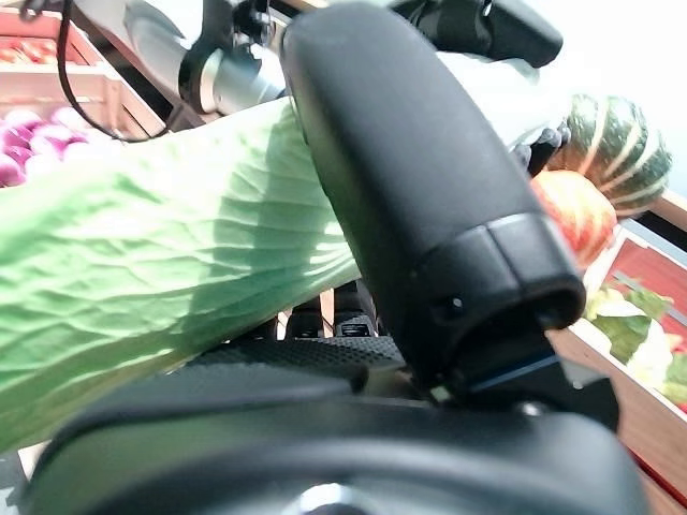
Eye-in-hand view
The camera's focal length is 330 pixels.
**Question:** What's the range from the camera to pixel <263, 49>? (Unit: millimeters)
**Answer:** 188mm

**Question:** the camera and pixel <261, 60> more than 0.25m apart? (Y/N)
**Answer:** N

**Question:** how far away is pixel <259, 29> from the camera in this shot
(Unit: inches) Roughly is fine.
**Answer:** 7in

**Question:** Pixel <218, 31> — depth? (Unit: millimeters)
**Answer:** 184mm

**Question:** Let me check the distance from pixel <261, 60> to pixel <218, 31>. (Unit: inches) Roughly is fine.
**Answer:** 1in

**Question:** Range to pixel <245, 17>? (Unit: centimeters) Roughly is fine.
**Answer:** 18cm

